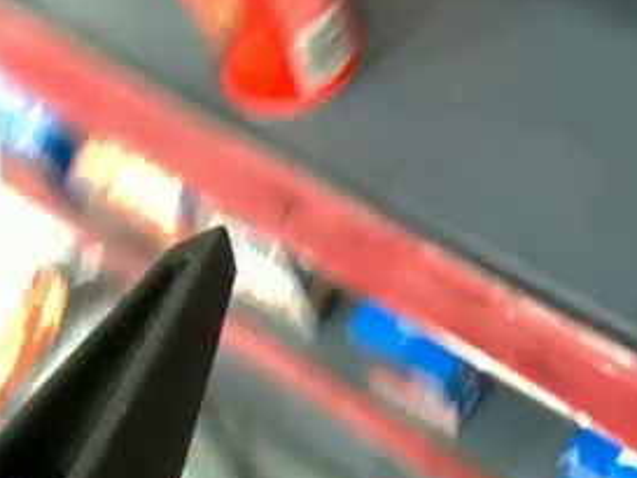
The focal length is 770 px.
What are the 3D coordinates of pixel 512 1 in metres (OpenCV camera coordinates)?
(0.090, -0.112, 0.354)

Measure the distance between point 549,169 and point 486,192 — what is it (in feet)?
0.092

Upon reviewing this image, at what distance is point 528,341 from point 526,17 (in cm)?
15.5

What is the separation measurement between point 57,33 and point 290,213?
152 mm

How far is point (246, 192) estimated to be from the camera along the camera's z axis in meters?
0.361

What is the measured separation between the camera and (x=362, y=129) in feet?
1.107

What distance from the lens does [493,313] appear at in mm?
296

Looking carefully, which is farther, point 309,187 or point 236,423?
point 236,423

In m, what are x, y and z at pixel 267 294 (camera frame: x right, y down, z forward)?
(-0.044, 0.052, 0.712)

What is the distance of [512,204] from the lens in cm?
30.2

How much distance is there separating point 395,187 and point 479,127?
1.80 inches

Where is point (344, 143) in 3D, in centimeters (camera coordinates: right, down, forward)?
(1.2, -4.1, 33.6)

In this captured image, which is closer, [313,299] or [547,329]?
[547,329]

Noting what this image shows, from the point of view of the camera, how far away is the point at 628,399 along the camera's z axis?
26.9 centimetres

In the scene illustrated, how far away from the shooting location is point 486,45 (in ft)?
1.129

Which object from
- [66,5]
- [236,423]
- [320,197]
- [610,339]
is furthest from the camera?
[236,423]

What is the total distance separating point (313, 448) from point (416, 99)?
94.3cm

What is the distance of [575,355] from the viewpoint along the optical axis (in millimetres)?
277

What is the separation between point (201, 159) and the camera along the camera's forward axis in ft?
1.221

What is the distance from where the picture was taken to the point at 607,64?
324mm

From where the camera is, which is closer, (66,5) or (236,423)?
(66,5)

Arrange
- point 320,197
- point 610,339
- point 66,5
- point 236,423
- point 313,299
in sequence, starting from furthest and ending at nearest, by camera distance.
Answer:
point 236,423 > point 313,299 > point 66,5 > point 320,197 > point 610,339

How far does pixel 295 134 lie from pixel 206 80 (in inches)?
2.15
